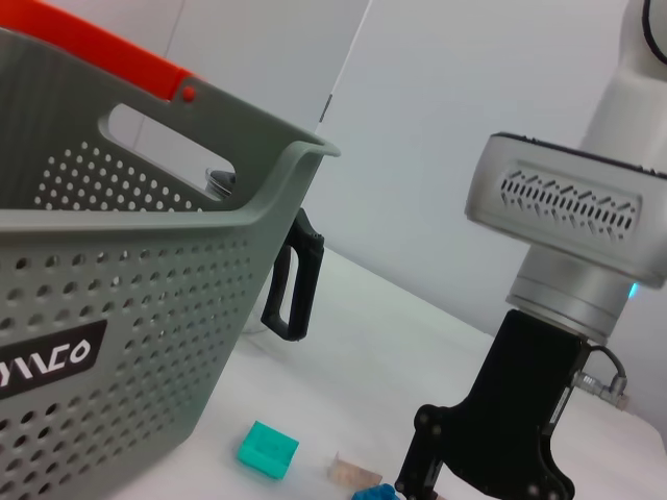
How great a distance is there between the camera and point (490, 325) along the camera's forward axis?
2.910 ft

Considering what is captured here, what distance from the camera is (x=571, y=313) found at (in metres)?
0.32

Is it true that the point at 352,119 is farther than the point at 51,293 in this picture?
Yes

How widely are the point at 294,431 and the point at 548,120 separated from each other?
576mm

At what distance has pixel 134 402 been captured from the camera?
0.921 ft

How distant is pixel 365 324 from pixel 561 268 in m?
0.40

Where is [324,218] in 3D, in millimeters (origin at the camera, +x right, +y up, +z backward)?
(-4, 53, -953)

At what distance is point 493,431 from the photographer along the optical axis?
33.0 centimetres

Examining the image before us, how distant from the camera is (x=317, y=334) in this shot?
621mm

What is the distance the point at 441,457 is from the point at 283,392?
172mm

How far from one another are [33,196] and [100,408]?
236 millimetres

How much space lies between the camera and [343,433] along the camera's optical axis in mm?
467

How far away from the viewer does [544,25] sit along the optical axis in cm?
81.3

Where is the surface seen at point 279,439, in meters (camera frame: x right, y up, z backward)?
(-0.030, -0.117, -0.402)

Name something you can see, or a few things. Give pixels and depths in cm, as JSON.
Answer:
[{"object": "teal block", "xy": [268, 449], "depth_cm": 39.2}]

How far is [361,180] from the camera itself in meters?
0.93

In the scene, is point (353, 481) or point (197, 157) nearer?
point (353, 481)

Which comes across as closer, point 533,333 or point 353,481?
point 533,333
